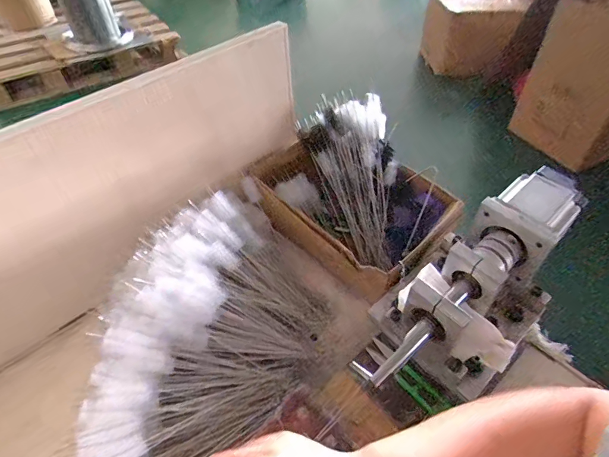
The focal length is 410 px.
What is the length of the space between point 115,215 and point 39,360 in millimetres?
223

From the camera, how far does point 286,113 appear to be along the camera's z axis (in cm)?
65.4

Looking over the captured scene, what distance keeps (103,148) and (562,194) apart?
54.8 cm

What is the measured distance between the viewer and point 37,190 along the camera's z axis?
0.47 metres

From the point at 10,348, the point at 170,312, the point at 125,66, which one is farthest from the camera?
the point at 125,66

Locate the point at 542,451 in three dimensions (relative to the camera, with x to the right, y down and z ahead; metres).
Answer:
(0.173, 0.162, 0.288)

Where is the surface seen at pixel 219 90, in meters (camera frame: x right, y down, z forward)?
(-0.114, -0.187, 0.557)

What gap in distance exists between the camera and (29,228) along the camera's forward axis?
1.635ft

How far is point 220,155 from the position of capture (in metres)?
0.63

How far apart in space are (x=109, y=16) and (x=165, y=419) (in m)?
2.68

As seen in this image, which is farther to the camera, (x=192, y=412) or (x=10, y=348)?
(x=10, y=348)

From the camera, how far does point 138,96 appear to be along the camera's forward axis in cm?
47.2

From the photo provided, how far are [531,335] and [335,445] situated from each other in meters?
0.31

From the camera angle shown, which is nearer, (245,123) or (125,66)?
(245,123)

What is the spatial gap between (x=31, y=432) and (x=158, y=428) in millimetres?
252

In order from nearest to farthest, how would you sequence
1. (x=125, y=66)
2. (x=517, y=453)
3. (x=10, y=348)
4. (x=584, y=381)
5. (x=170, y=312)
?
(x=517, y=453) < (x=170, y=312) < (x=584, y=381) < (x=10, y=348) < (x=125, y=66)

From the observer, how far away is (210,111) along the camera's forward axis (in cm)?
57.2

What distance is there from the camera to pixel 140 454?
390mm

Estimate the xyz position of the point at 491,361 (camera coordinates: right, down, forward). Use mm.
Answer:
(208, 147, 441)

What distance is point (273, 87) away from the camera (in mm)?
610

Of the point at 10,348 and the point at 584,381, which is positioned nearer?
the point at 584,381

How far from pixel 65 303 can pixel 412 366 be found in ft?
1.56

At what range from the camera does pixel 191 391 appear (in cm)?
44.3
